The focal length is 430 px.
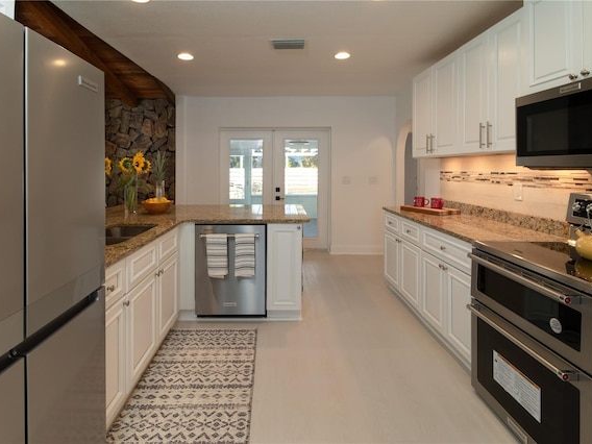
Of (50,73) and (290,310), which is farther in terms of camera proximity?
(290,310)

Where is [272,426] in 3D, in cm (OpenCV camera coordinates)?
(-11, 98, 207)

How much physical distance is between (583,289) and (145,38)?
354 centimetres

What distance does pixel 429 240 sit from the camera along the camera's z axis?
10.5 feet

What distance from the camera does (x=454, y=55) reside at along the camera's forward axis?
3419 mm

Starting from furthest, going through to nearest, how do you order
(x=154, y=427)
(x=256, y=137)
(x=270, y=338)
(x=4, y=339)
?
(x=256, y=137) → (x=270, y=338) → (x=154, y=427) → (x=4, y=339)

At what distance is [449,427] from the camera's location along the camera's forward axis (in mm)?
2075

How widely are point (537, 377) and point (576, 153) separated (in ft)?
3.43

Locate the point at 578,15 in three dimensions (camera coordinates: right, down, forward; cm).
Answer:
(135, -99, 210)

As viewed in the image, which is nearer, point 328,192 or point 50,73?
point 50,73

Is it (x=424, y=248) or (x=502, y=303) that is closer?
(x=502, y=303)

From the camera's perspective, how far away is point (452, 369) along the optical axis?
272cm

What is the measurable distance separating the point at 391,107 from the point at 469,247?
4513mm

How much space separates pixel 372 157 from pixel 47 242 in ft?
19.5

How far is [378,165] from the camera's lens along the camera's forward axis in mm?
6710

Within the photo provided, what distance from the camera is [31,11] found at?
3.31 metres

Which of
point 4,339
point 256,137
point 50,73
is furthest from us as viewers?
point 256,137

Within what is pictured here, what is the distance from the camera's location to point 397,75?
16.7 feet

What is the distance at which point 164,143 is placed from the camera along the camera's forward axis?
6.52m

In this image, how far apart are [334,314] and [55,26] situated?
3.42 meters

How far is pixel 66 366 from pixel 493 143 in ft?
8.92

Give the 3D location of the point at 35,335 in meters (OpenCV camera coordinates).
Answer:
(-0.70, 0.30, 1.15)

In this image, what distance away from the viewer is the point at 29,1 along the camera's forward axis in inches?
128
